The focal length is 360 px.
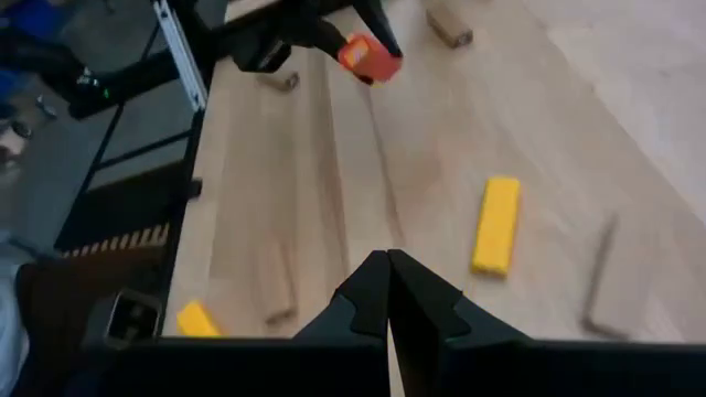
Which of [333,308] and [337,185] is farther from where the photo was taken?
[337,185]

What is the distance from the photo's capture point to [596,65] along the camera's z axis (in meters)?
0.31

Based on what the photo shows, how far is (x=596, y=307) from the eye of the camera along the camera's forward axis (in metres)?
0.21

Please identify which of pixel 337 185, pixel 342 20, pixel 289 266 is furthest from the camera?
pixel 342 20

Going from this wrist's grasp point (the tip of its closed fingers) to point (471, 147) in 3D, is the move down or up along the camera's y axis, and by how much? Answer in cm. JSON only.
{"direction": "up", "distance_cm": 6.5}

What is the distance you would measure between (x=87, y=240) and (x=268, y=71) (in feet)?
6.36

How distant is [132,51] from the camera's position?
279.9cm

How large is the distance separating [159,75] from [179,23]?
0.13 metres

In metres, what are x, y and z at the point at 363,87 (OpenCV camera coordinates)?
(0.010, -0.128, 0.404)

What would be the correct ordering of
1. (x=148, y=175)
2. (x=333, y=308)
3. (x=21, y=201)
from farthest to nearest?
(x=21, y=201)
(x=148, y=175)
(x=333, y=308)

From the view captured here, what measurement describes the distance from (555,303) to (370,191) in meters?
0.17

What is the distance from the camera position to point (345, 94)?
1.336 feet

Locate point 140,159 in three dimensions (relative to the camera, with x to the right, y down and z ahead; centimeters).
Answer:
(-122.9, -23.6, 202.9)

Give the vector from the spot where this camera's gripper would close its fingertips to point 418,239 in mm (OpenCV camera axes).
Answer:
(40, 12, 172)

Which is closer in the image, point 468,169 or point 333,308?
point 333,308

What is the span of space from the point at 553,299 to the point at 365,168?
187 millimetres

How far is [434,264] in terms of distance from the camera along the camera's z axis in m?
0.27

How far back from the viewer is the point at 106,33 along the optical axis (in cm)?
324.6

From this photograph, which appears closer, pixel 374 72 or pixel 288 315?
pixel 374 72

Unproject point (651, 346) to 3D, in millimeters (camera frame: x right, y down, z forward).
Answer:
(29, 14, 35)

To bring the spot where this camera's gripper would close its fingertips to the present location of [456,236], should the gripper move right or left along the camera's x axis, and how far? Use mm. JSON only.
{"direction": "right", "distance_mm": 67}

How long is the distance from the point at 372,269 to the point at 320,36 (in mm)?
242

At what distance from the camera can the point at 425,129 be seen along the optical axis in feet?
1.11

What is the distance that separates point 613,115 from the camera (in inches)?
11.07

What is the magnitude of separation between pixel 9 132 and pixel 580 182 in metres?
3.76

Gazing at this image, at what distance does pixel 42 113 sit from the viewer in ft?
9.36

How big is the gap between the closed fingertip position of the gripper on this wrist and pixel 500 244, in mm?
162
